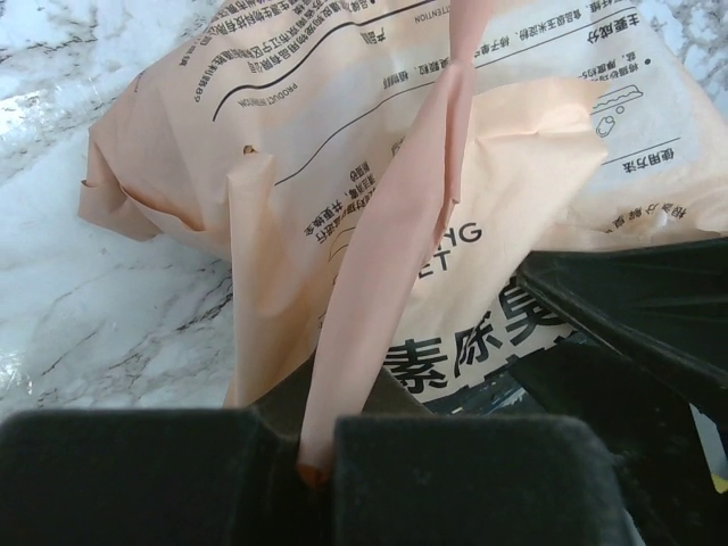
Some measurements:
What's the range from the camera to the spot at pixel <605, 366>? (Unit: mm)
180 mm.
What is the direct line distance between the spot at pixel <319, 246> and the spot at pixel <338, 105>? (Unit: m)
0.04 m.
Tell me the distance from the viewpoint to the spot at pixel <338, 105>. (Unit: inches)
5 in.
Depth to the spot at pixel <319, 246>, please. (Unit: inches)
5 in.
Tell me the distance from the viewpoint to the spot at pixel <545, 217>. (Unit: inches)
6 in.
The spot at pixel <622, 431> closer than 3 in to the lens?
No.
